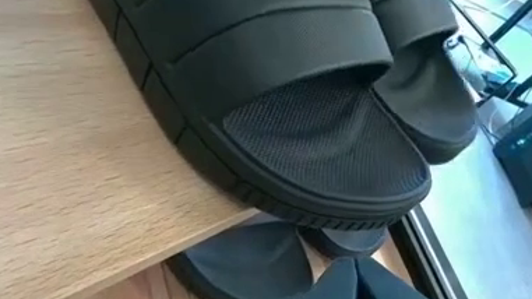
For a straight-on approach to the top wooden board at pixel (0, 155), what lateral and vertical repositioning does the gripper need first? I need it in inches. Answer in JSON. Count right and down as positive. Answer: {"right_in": -4.0, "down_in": -0.9}
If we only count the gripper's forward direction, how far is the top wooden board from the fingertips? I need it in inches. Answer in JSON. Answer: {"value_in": 1.2}
